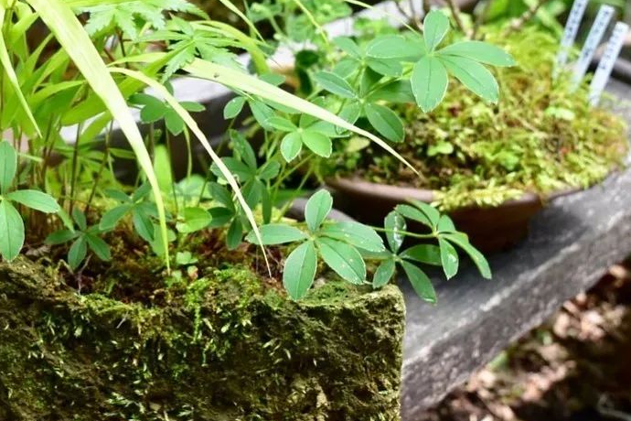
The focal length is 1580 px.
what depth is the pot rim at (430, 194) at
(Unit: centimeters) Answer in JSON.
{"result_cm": 93.4}
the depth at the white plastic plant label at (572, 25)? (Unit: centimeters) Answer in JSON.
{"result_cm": 103.0}
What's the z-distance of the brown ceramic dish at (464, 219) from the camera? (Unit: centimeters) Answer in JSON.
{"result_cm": 95.2}
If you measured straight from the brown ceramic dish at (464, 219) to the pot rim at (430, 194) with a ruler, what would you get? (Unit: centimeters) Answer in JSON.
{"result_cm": 3.4}
